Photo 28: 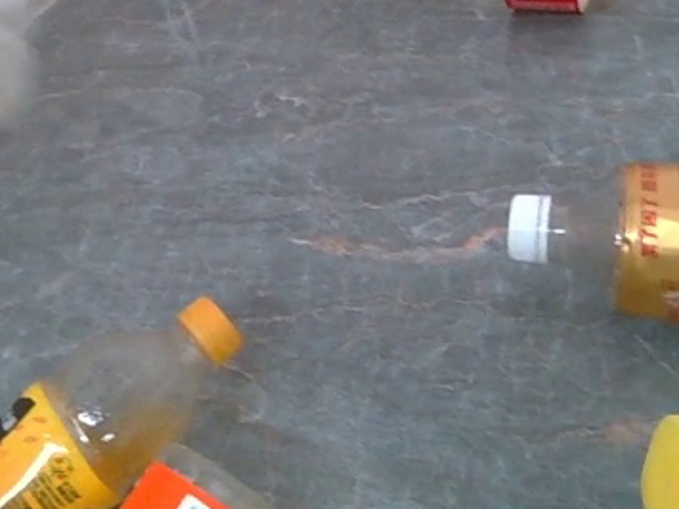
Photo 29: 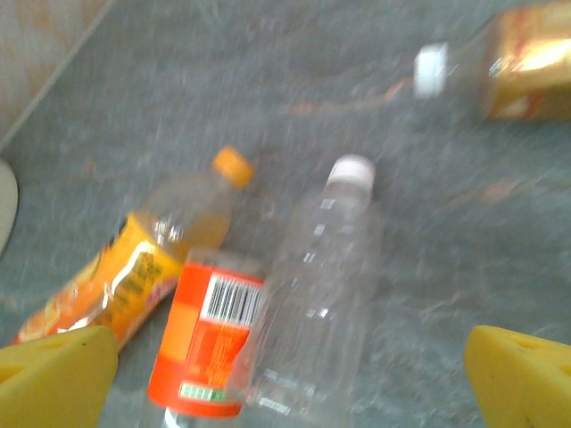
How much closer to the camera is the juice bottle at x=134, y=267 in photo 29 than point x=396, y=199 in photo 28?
0.192 metres
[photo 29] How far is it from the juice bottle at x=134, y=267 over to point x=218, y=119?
roughly 0.168 metres
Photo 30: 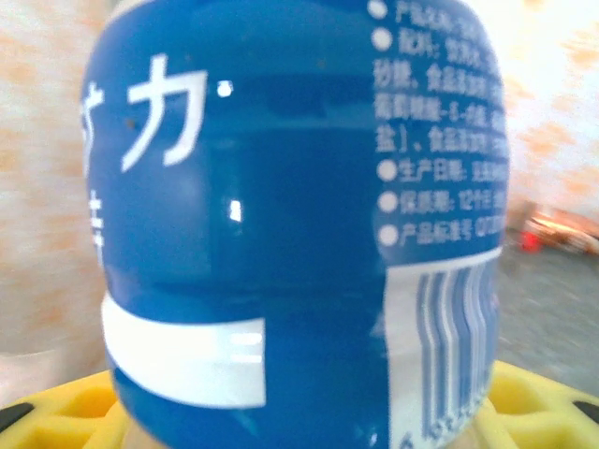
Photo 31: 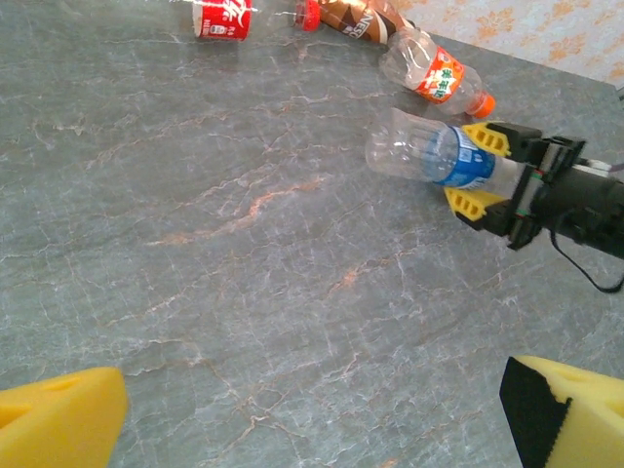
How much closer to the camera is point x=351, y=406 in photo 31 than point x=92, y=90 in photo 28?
0.201 metres
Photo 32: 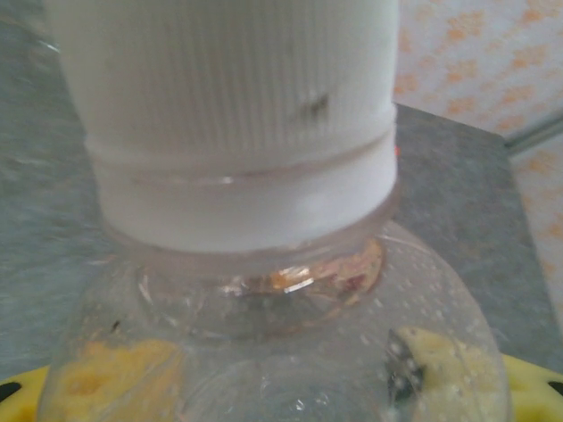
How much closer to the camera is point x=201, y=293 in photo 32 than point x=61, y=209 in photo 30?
0.304 metres
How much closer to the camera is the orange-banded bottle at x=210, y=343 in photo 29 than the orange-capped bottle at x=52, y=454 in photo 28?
0.109 metres
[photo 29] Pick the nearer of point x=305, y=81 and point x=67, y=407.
point x=67, y=407
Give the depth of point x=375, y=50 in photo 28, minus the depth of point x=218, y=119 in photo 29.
0.167 metres
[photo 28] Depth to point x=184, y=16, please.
roughly 0.577 metres
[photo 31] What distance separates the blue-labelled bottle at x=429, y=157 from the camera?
roughly 0.364 metres
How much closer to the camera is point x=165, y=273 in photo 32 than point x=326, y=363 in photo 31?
0.192 metres
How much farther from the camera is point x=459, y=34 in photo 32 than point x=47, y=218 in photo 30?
0.069 metres
